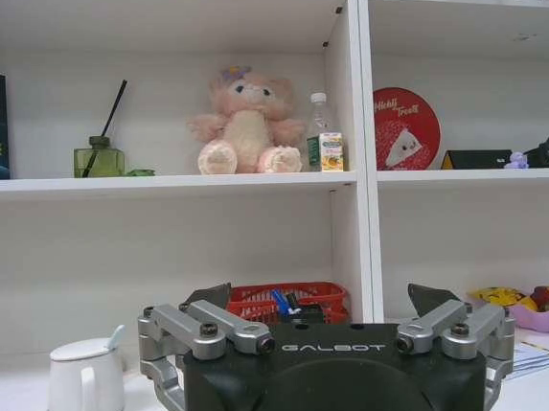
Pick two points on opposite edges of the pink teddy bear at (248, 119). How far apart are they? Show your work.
Physical size ~ 21.2 cm
Opposite edges: (189, 121), (293, 118)
Size in the image = sqrt((293 - 189)**2 + (121 - 118)**2) = 104 px
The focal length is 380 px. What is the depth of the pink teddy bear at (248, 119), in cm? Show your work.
Depth = focal length * physical size / size in the image = 380 * 21.2 / 104 = 77.5 cm
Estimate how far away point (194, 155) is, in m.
0.800
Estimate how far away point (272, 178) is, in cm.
63.4
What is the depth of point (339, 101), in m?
0.758
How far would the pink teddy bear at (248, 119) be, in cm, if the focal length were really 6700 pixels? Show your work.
Depth = focal length * physical size / size in the image = 6700 * 21.2 / 104 = 1365.8 cm
